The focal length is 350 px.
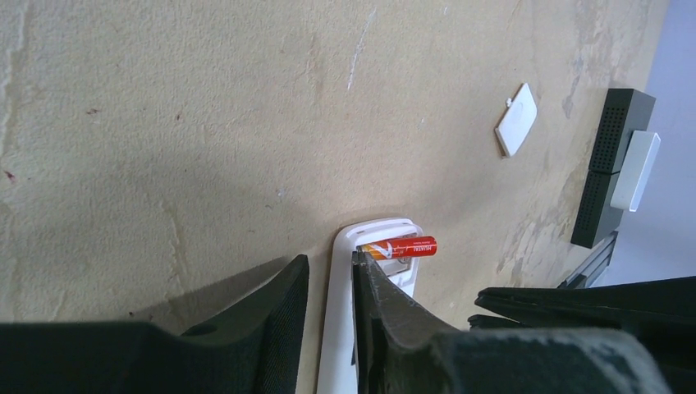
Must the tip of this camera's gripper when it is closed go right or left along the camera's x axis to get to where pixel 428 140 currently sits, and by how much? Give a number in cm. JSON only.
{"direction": "right", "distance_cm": 5.0}

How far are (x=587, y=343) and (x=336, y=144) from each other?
0.130 meters

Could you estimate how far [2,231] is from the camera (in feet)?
0.288

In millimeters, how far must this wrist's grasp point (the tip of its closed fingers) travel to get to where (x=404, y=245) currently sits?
44

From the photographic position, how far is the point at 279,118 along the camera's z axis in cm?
13.3

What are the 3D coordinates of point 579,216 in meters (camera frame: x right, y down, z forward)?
(0.300, 0.022, 0.465)

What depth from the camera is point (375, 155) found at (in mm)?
174

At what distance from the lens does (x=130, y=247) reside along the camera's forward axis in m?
0.109

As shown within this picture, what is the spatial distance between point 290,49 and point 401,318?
10.1 centimetres

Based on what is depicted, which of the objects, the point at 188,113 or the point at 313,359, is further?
the point at 313,359

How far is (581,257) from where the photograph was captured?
1.803 feet

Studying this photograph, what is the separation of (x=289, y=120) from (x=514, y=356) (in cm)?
11.9

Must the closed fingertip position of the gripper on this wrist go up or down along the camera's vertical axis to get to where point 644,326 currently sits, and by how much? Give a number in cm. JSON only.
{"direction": "down", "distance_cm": 2.2}

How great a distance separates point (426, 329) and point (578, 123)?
392mm

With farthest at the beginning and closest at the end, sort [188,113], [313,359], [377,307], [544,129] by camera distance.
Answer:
1. [544,129]
2. [313,359]
3. [188,113]
4. [377,307]

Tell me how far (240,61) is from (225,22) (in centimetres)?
1.2

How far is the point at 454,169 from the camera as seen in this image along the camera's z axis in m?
0.226

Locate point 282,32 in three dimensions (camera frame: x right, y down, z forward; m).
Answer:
(-0.025, -0.060, 0.125)

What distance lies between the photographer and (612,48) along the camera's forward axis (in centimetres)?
39.2

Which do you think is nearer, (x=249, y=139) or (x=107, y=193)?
(x=107, y=193)

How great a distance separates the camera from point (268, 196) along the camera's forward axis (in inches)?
5.43

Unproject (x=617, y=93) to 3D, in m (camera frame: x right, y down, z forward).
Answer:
(0.314, -0.126, 0.415)

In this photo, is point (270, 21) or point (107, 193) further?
point (270, 21)

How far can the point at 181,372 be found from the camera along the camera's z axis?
42mm

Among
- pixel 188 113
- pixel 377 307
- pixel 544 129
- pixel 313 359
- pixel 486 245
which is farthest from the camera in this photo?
pixel 544 129

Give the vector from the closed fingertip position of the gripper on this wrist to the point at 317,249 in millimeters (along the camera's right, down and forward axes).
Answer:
(-9, -2, 14)

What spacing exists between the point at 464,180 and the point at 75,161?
20.7 centimetres
